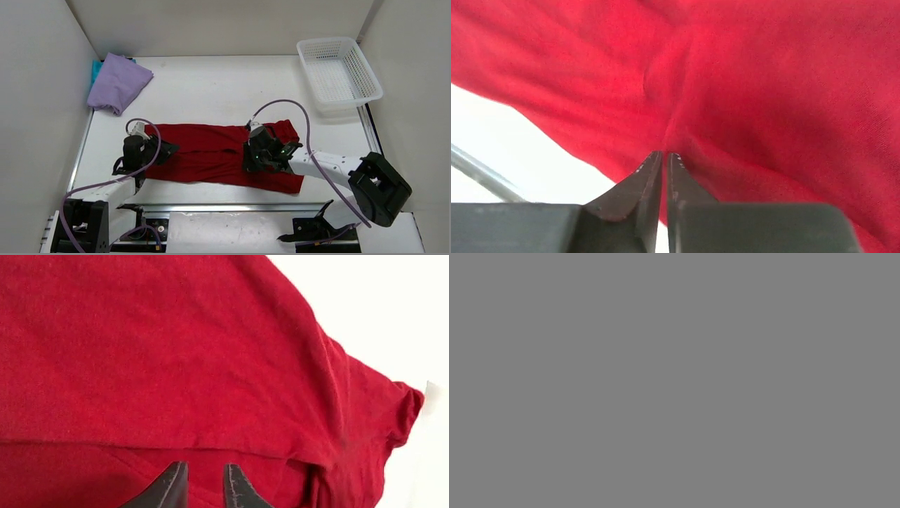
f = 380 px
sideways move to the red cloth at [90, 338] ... 0.047 m to the left
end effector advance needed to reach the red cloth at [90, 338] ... 0.044 m
